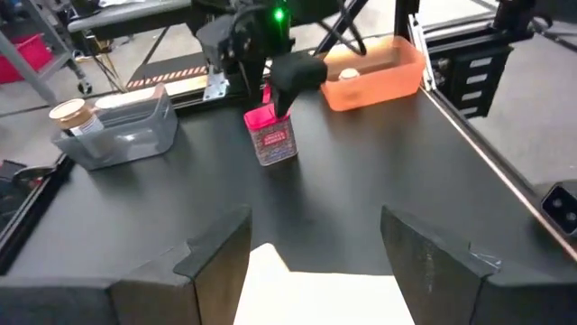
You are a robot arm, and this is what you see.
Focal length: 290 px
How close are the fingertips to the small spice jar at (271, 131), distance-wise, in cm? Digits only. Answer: 34.3
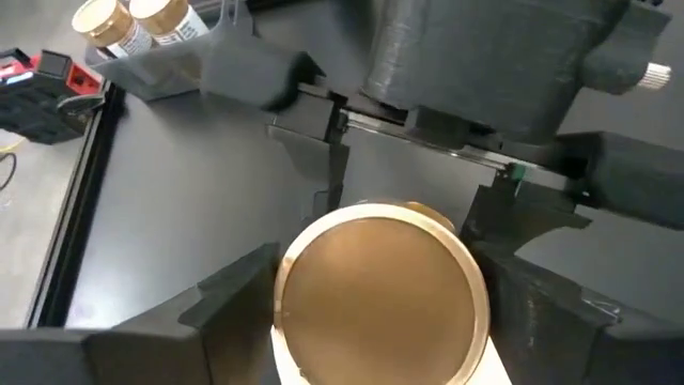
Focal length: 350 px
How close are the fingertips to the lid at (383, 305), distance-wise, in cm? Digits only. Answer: 2.0
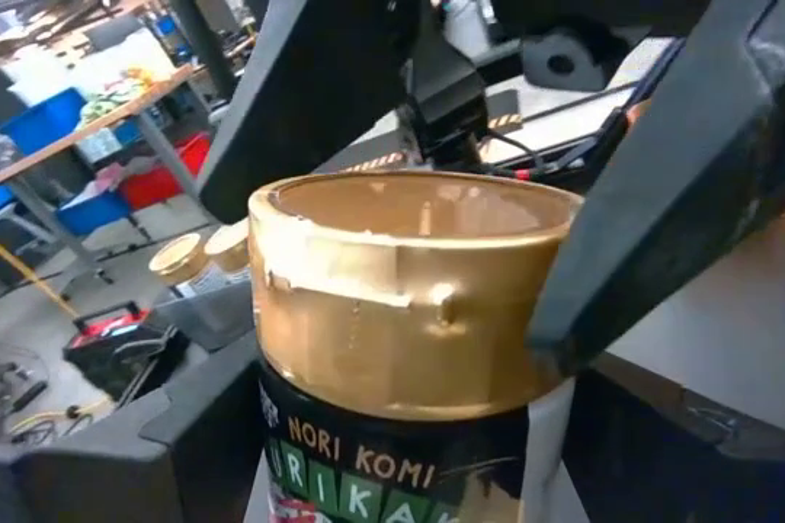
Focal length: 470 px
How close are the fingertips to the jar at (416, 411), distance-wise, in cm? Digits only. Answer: 4.5
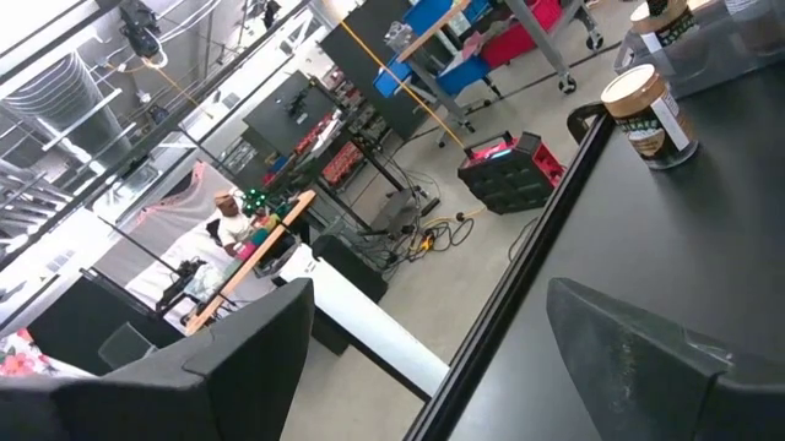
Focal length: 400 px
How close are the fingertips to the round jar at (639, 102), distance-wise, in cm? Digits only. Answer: 42.6
